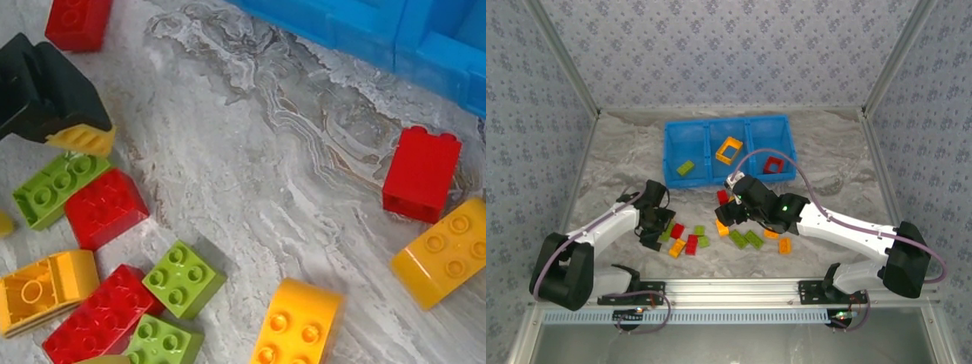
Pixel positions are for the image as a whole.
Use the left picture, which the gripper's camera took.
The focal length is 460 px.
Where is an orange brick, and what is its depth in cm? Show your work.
Pixel: (454, 253)
Edge pixels: (433, 226), (471, 276)
Span in the image = √((471 − 433)² + (276 − 226)²) = 63 px
True span ≈ 3.1 cm
Distance from the camera = focal length × true span / span in the image = 460 × 3.1 / 63 = 22.6 cm
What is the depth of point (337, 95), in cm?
29.2
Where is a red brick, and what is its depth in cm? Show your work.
Pixel: (421, 171)
Edge pixels: (406, 218), (434, 134)
Span in the image = √((434 − 406)² + (218 − 134)²) = 89 px
True span ≈ 4.8 cm
Distance from the camera = focal length × true span / span in the image = 460 × 4.8 / 89 = 24.8 cm
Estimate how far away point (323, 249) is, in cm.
26.4
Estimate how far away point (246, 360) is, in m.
0.252
